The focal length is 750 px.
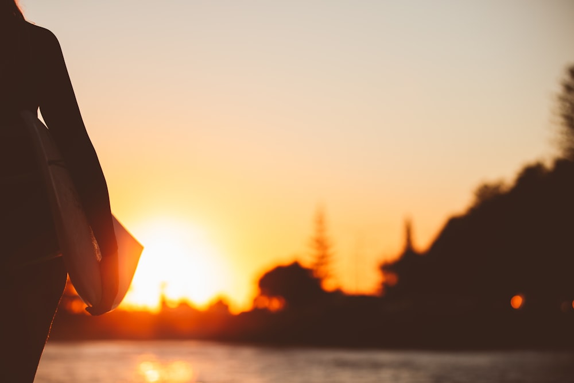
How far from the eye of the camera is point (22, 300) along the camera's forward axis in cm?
148

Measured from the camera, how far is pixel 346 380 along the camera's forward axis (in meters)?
18.4

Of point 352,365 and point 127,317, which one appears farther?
point 127,317

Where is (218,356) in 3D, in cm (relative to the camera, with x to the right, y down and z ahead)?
(-316, 760, 3462)

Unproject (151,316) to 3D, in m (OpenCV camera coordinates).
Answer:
(-13.73, 12.65, 76.25)

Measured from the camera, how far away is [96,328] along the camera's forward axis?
7350 centimetres

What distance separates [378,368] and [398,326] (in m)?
32.9

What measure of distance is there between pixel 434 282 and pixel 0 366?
7871cm

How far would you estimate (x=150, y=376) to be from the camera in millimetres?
20234

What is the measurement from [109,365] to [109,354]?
1130 cm

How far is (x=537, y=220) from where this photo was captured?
159ft

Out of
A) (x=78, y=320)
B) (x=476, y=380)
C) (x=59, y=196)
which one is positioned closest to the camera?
(x=59, y=196)

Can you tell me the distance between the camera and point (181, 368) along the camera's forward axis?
24844mm

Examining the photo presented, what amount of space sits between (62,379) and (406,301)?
161 feet

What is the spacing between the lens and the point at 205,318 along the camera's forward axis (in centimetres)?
7350

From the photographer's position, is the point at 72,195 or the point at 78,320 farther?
the point at 78,320

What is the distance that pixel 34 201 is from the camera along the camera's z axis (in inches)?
58.0

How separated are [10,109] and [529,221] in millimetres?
51643

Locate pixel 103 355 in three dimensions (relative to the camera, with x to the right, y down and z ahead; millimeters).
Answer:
(-8632, 7727, 35344)

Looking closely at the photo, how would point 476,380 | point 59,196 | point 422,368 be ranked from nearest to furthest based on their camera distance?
point 59,196, point 476,380, point 422,368

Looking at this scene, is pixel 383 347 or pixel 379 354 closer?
pixel 379 354

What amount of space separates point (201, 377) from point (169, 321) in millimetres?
56563

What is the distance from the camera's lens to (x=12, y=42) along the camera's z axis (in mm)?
1570
